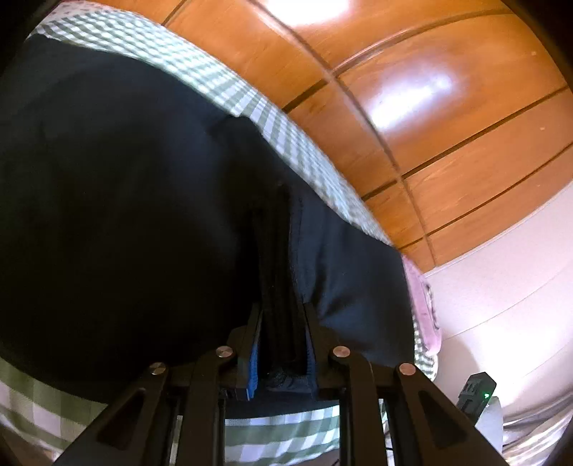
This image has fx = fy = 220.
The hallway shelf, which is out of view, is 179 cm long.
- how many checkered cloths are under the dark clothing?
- just one
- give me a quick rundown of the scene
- A dark, folded piece of clothing is lying on a green and white checkered cloth, with black gripper fingers right over it at the bottom of the view. Behind it is a shiny orange-brown wood surface with dark seams, and there's a pale area off to the right.
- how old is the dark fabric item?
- can't tell from a photo
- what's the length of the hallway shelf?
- The hallway shelf is 179 cm long.
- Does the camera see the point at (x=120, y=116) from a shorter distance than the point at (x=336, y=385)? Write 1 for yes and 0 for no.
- 0
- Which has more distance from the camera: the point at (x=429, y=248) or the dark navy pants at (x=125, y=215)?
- the point at (x=429, y=248)
